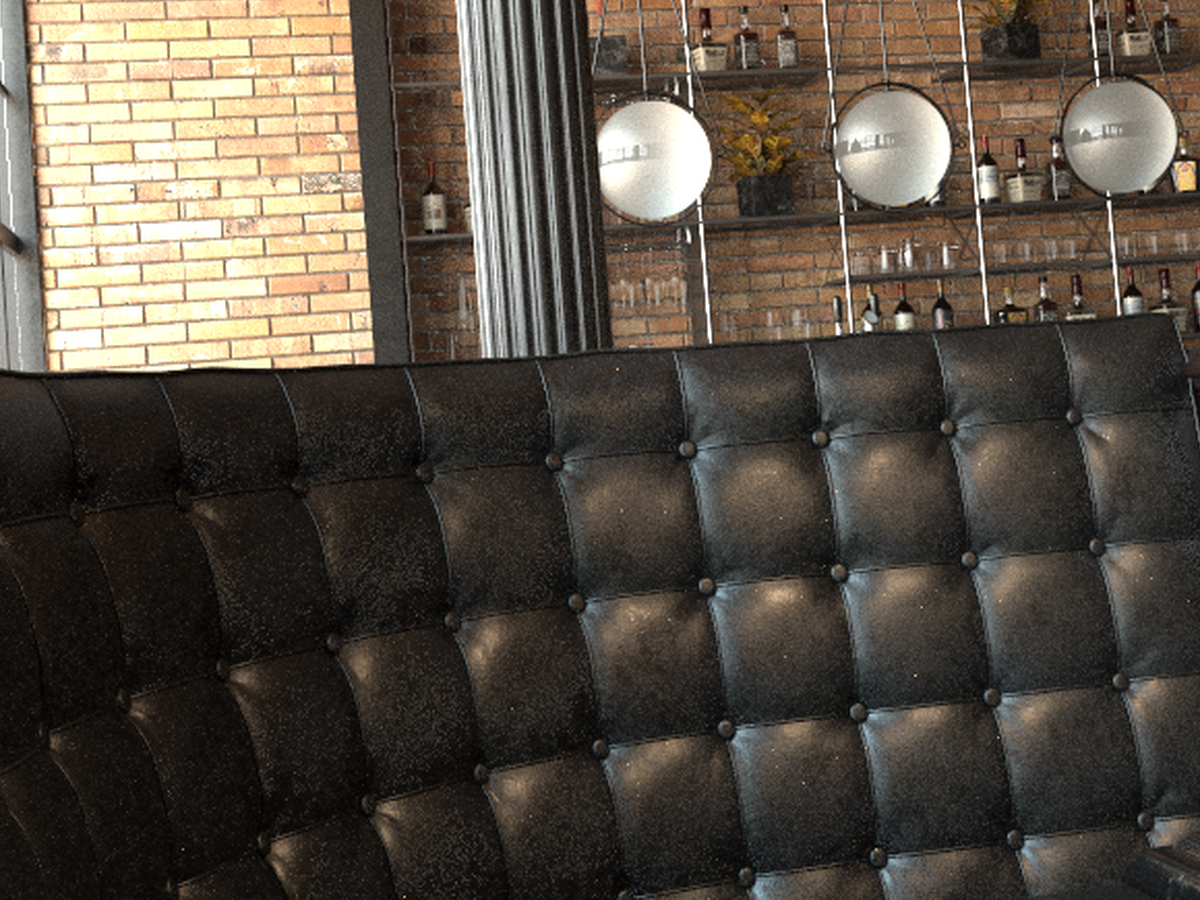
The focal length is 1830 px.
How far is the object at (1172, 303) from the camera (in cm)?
756.2
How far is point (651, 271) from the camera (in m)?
6.957
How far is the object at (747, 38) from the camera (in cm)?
724.2
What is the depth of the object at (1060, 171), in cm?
750.5
